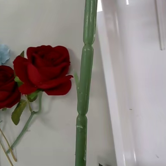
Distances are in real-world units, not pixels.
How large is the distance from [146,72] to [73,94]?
0.415 ft

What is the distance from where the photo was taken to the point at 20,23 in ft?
1.089

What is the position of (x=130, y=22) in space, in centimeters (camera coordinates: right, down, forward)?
(6.1, -7.7, 22.1)

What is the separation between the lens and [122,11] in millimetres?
226

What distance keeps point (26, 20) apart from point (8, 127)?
0.249 meters

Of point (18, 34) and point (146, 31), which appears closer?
point (146, 31)

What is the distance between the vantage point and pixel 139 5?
0.215 m

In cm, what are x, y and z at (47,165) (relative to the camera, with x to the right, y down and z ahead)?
(-7.7, 17.8, 35.0)

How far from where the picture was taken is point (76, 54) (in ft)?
0.920

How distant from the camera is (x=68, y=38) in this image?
0.930ft

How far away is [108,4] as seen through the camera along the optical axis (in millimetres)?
222

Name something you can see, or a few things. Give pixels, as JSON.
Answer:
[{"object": "long green stem", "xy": [84, 83]}]

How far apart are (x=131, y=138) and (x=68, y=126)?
12.0cm

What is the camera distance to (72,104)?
0.977 ft

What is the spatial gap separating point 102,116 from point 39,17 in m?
0.207

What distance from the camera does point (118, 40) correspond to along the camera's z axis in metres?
0.231

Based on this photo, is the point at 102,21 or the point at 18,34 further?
the point at 18,34

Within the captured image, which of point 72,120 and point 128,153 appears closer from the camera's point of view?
point 128,153
